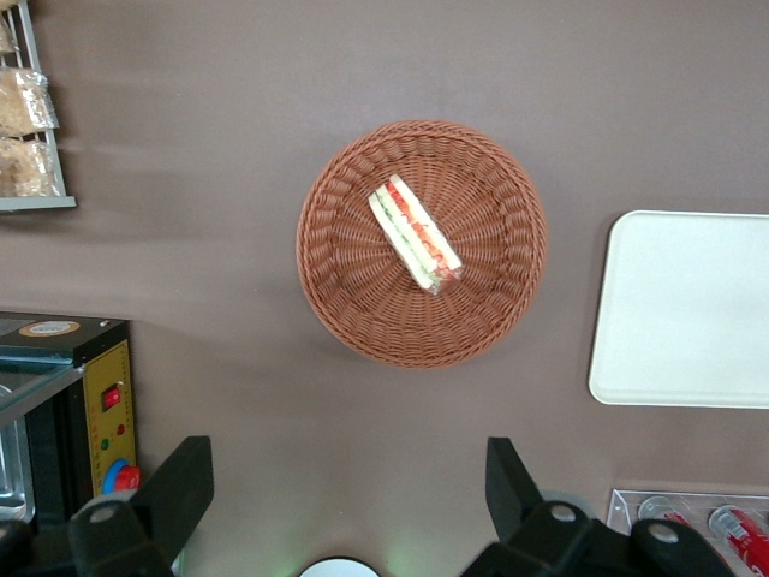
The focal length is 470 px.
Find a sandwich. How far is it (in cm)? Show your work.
Position in the image: (415, 235)
Edges: (394, 248), (434, 221)
Apparent size = √((434 − 394)² + (248 − 221)²) = 48 px
True size ≈ 5.2 cm
Distance from the camera = focal length × true size ÷ apparent size = 470 × 5.2 ÷ 48 = 50.9 cm
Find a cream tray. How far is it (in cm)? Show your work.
Position in the image: (691, 307)
Edges: (677, 405), (683, 212)
Apparent size = √((683 − 677)² + (405 − 212)²) = 193 px
True size ≈ 26.9 cm
Distance from the camera = focal length × true size ÷ apparent size = 470 × 26.9 ÷ 193 = 65.5 cm
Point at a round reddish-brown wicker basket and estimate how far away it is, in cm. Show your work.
Position in the image: (343, 283)
Edges: (382, 361), (460, 125)
Apparent size = √((460 − 382)² + (361 − 125)²) = 249 px
True size ≈ 29.0 cm
Distance from the camera = focal length × true size ÷ apparent size = 470 × 29.0 ÷ 249 = 54.7 cm
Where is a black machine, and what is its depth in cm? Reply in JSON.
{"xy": [72, 397], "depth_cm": 51.0}
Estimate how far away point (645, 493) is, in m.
0.682
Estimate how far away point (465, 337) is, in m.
0.592
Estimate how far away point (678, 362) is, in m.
0.636
